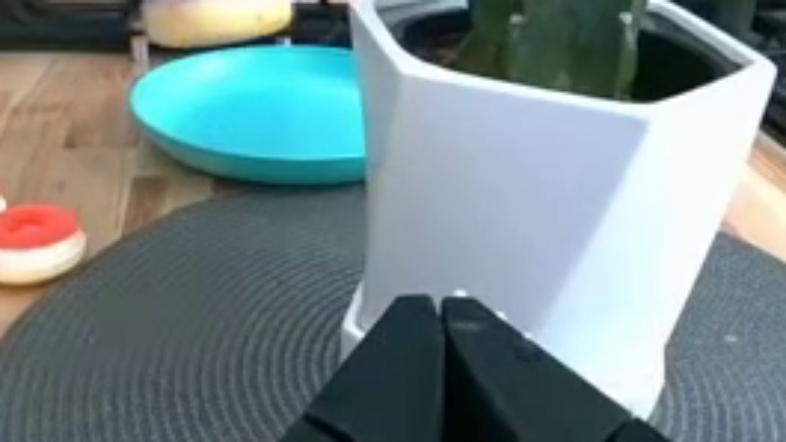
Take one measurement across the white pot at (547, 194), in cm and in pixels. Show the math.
Physical size ≈ 11.6 cm
Edge pixels: (369, 148), (717, 222)
Size in the image = √((717 − 369)² + (222 − 148)²) = 356 px
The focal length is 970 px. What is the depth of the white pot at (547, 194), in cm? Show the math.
Distance = focal length × physical size / size in the image = 970 × 11.6 / 356 = 31.6 cm
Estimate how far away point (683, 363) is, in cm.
39.5
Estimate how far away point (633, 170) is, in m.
0.283
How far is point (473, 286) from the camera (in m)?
0.325
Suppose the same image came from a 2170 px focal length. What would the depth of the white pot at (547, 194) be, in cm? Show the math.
Distance = focal length × physical size / size in the image = 2170 × 11.6 / 356 = 70.7 cm
